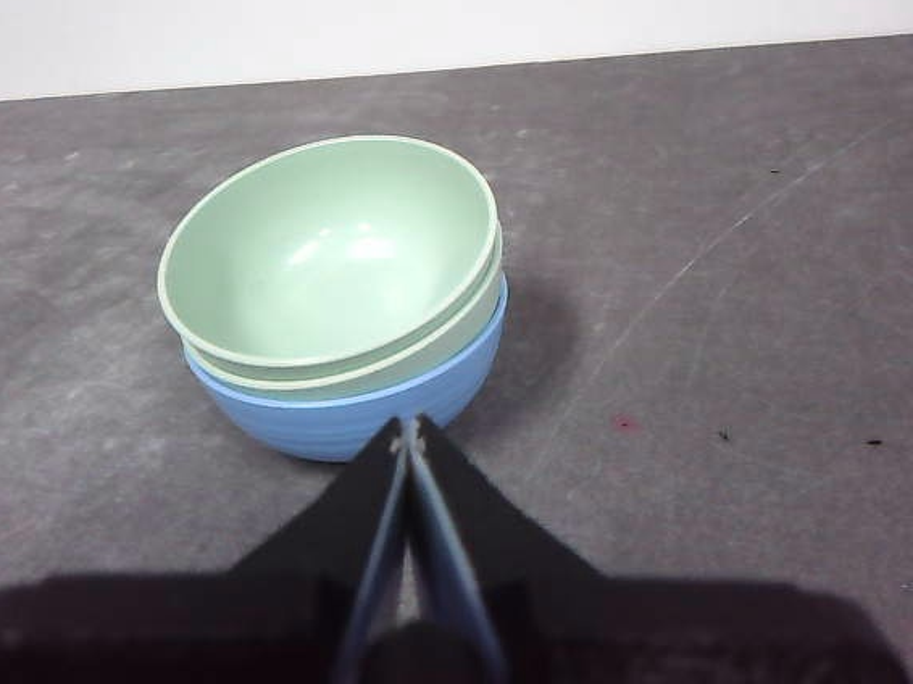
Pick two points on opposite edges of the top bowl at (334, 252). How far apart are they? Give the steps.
Physical size ≈ 12.8 cm
Edge pixels: (166, 315), (492, 196)
Apparent size = √((492 - 166)² + (315 - 196)²) = 347 px
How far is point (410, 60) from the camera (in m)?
0.74
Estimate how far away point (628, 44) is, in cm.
68.8
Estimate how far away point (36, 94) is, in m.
0.85
